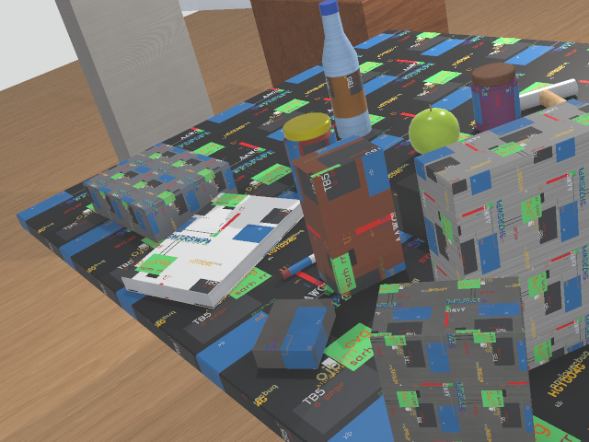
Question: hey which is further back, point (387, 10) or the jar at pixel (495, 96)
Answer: point (387, 10)

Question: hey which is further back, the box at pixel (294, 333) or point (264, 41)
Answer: point (264, 41)

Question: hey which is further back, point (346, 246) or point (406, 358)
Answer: point (346, 246)

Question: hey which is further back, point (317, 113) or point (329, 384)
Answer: point (317, 113)

